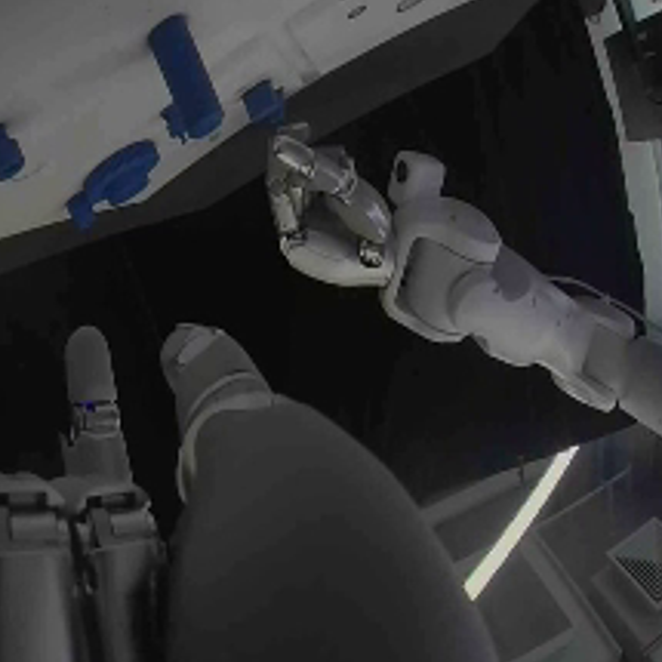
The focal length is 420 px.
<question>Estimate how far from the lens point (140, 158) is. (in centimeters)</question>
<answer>The camera is 29.7 cm from point (140, 158).</answer>
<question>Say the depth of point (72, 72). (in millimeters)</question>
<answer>Estimated at 138 mm.</answer>
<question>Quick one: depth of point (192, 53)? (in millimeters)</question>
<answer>Roughly 160 mm from the viewpoint.</answer>
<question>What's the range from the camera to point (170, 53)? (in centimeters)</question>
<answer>Roughly 15.6 cm.</answer>
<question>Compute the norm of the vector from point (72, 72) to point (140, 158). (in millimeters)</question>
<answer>About 167 mm.</answer>
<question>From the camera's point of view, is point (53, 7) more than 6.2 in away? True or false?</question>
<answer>false</answer>
